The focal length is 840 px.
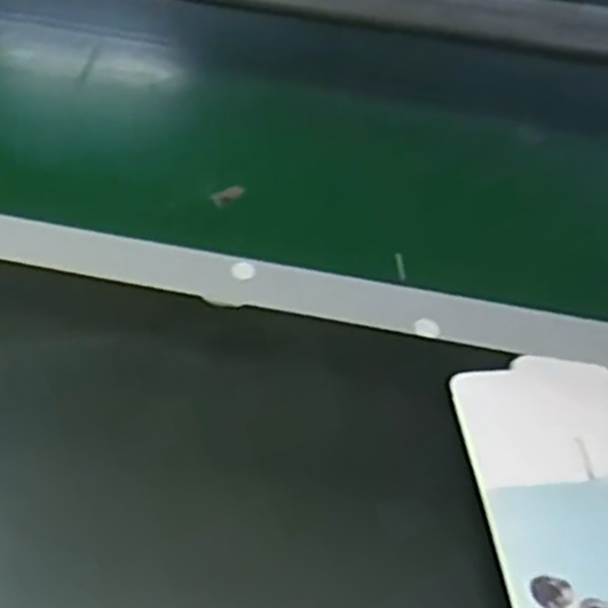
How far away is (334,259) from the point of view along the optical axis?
1901mm

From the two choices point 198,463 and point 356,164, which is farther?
point 356,164

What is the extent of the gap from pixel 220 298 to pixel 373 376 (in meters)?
0.109

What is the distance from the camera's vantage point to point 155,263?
1.764ft

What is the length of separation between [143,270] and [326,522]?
196 millimetres

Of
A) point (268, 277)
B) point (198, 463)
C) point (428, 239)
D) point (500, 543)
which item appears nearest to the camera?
point (500, 543)

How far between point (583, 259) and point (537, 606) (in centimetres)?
110.0

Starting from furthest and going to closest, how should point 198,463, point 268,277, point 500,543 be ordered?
point 268,277
point 198,463
point 500,543

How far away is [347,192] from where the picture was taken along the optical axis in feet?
5.873

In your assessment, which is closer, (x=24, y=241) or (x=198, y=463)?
(x=198, y=463)

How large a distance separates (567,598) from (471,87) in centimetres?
114.7

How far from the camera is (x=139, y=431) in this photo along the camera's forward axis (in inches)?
18.58

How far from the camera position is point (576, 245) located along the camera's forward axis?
56.80 inches

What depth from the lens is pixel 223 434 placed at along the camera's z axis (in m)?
0.471

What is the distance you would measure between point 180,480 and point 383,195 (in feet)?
4.430

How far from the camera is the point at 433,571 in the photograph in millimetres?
432

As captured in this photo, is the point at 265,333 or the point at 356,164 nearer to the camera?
the point at 265,333

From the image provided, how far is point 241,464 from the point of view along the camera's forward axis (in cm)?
46.9

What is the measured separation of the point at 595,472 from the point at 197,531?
0.701 feet

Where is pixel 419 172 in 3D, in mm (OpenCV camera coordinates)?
(220, -253, 1651)

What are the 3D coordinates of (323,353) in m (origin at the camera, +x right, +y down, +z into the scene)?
(0.011, 0.028, 0.487)

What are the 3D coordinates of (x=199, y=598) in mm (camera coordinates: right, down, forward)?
(-56, 158, 452)

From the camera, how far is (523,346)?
56.7cm
